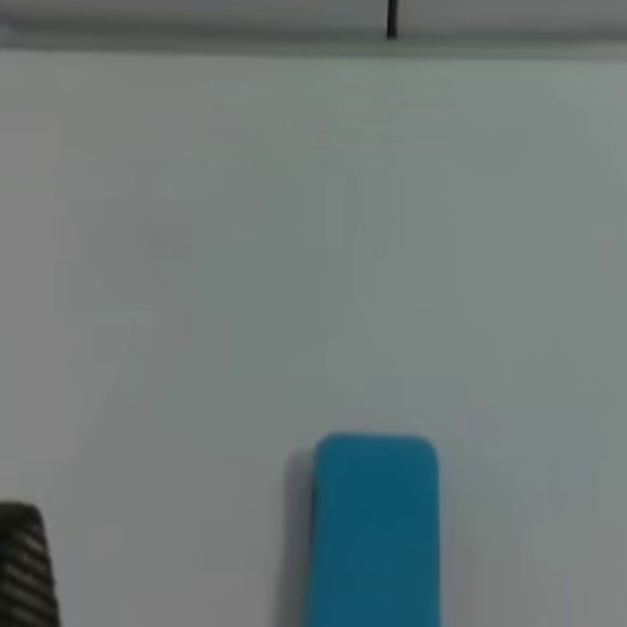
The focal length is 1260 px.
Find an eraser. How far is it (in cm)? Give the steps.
Position in the image: (373, 565)
Endpoints: (307, 566), (440, 566)
Size in pixels = 440 − 307 = 133 px
Actual size ≈ 4.5 cm
Depth = focal length × actual size ÷ size in pixels = 1260 × 4.5 ÷ 133 = 42.6 cm
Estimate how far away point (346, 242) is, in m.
0.555
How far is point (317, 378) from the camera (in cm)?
50.3
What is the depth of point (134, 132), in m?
0.584
